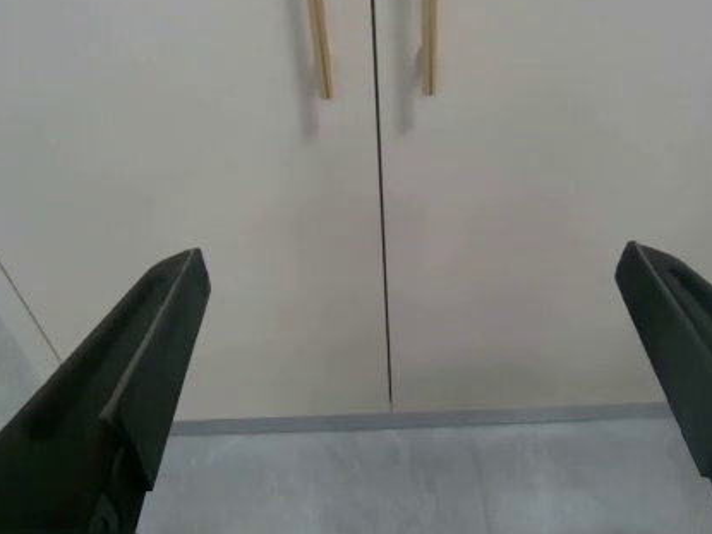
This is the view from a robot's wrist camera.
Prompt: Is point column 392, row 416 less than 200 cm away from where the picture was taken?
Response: Yes.

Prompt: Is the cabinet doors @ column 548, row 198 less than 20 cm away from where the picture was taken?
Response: No.

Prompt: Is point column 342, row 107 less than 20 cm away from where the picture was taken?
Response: No.

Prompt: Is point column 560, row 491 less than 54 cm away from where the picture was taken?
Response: No.

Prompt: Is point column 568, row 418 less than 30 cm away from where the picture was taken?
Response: No.

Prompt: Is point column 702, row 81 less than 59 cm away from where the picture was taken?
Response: Yes.

